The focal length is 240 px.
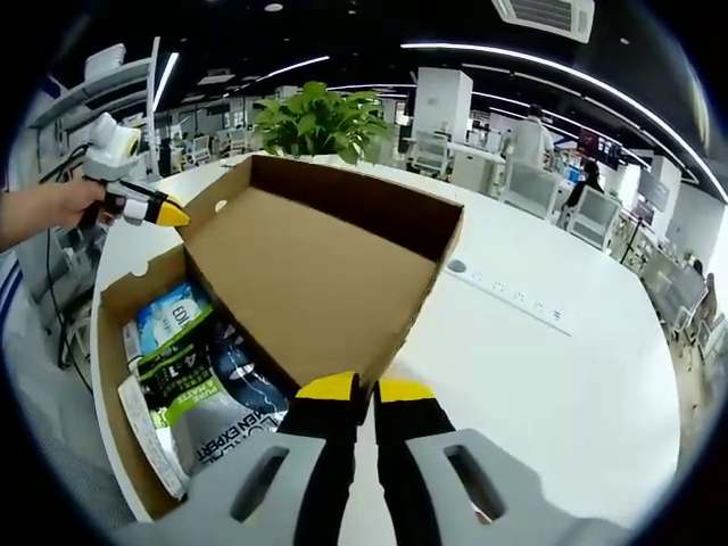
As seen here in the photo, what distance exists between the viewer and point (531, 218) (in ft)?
2.29

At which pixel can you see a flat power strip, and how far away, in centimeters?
(506,294), 35.8 centimeters

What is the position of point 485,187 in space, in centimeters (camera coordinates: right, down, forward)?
(161.1, -112.2, 281.7)

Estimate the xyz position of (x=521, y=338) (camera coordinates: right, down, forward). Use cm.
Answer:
(22.2, 9.7, 28.0)

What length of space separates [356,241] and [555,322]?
1.171 ft

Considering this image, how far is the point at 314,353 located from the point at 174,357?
15.0 cm

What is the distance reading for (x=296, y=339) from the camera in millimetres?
163

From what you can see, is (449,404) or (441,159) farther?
(441,159)

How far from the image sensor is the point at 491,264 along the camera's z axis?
0.43m

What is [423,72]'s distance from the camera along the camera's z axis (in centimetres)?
396.4

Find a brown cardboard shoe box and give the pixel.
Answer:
(114,375)

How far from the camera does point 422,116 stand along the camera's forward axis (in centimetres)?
457.0

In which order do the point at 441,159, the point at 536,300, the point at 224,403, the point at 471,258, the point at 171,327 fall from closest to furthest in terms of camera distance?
the point at 224,403 → the point at 171,327 → the point at 536,300 → the point at 471,258 → the point at 441,159

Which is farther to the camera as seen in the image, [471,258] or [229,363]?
[471,258]

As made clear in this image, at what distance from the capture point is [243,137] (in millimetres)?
4479

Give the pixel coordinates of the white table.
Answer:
(569, 375)

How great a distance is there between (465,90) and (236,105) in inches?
238.54

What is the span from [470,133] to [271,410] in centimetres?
604.3

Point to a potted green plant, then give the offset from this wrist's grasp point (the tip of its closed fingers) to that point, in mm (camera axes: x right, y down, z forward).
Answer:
[319,123], offset (-127, -424, 386)

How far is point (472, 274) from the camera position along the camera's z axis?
0.40 metres

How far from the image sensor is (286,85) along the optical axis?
16.742 ft
